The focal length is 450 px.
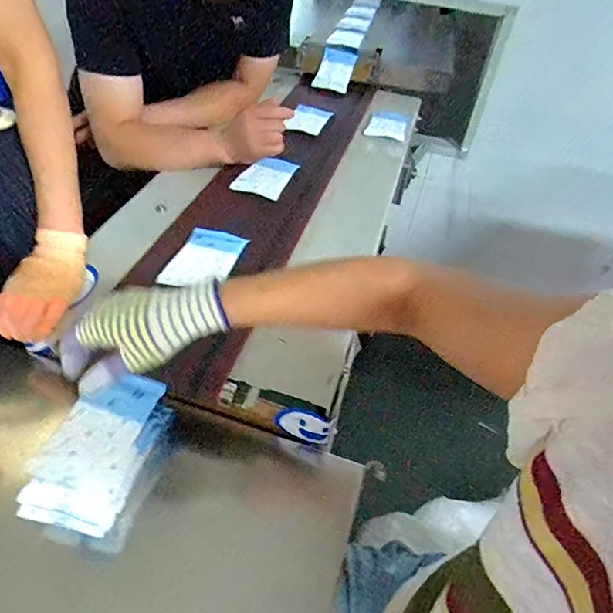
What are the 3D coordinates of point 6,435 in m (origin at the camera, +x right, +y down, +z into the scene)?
(-0.435, 0.188, 0.654)

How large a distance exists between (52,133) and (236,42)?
470 mm

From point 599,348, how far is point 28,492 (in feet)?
1.659

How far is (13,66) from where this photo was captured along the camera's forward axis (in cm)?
52.8

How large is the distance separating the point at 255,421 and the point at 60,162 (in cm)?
41.9

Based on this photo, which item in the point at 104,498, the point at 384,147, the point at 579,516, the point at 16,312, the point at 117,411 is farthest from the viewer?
the point at 384,147

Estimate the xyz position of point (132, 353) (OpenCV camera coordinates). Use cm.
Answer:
(-15.5, 4.2, 40.3)

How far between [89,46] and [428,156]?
89.3 cm

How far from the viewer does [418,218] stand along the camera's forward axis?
1.385 metres

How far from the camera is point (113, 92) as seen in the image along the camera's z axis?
0.815m

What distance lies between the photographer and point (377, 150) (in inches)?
41.09

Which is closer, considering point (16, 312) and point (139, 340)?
point (139, 340)

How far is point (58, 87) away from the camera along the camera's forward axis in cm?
56.3

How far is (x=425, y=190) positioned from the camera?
1.336m

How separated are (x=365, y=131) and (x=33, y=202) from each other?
733mm

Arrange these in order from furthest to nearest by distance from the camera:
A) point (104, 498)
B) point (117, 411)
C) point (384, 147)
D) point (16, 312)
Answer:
point (384, 147), point (16, 312), point (117, 411), point (104, 498)

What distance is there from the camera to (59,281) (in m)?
0.573

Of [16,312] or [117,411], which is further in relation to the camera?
[16,312]

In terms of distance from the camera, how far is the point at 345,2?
1311mm

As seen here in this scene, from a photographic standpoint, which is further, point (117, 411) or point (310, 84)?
point (310, 84)

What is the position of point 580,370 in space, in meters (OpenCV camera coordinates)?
(0.142, 0.033, 0.234)

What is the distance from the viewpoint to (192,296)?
15.94 inches

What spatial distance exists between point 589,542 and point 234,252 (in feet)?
1.761
